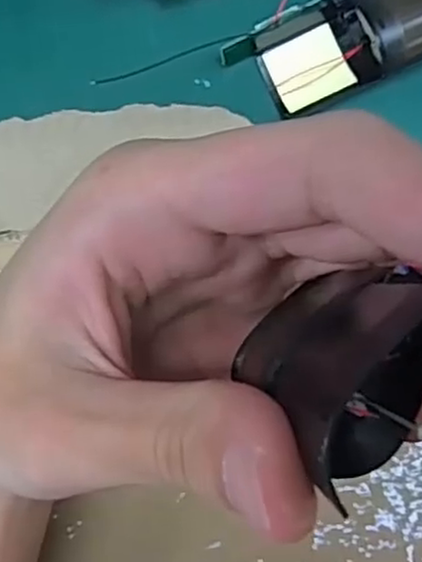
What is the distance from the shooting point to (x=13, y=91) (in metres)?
0.257

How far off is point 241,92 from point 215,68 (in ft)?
0.046

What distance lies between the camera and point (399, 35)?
0.753 ft

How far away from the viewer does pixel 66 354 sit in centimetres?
13.1

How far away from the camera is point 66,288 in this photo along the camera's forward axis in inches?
5.13

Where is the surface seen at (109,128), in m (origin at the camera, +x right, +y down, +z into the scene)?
(-0.037, -0.055, 0.239)

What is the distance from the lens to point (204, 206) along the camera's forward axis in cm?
11.7

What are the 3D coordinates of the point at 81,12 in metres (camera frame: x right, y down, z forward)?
(-0.050, -0.101, 0.252)

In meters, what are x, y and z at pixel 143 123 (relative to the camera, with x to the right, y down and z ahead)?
(-0.025, -0.056, 0.239)

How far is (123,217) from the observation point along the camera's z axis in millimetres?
123

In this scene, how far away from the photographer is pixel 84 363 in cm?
13.1

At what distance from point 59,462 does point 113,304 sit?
1.31 inches

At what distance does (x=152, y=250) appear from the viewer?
4.98 inches

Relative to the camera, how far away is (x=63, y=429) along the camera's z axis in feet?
0.388
